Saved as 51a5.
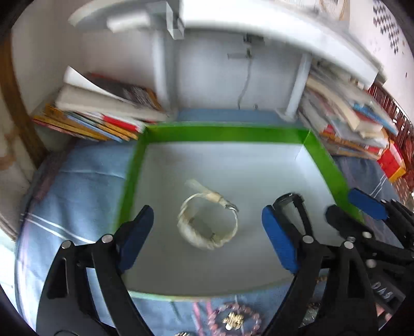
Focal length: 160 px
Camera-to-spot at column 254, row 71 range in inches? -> 14.3 inches
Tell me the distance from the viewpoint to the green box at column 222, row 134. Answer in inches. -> 9.0 inches
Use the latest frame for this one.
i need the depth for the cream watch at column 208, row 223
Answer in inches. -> 7.6 inches
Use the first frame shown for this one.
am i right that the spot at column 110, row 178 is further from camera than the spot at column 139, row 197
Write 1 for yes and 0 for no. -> 1
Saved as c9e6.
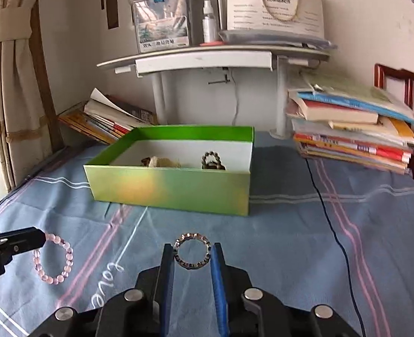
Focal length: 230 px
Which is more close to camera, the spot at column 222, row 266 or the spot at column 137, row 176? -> the spot at column 222, row 266
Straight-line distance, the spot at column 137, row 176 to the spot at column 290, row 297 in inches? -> 10.5 inches
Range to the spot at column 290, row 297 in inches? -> 8.1 inches
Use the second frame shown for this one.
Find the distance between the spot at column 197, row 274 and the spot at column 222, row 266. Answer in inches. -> 6.7 inches
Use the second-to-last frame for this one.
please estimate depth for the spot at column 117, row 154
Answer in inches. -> 10.3 inches
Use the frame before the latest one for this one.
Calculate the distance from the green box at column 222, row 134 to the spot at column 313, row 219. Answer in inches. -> 7.5 inches
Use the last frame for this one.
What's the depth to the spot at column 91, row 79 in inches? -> 27.4 inches
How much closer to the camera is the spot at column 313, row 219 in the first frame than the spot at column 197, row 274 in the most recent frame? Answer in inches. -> 2.2 inches
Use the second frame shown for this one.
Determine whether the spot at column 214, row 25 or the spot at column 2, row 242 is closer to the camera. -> the spot at column 2, row 242
